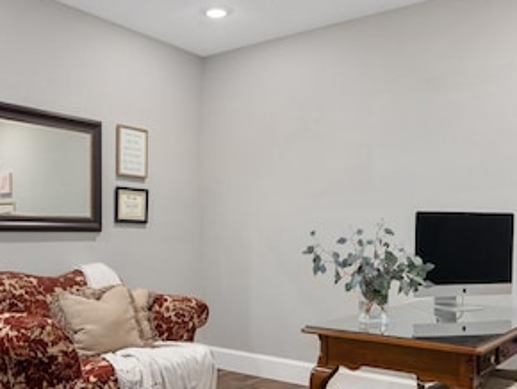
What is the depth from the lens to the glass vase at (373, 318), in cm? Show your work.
Edges: (373, 301), (373, 333)
Actual span across the line of sight ~ 14.5 cm
Span in pixels = 333 - 301 = 32 px
Focal length ~ 570 px
Distance from the camera = focal length * actual span / span in pixels = 570 * 14.5 / 32 = 258.3 cm
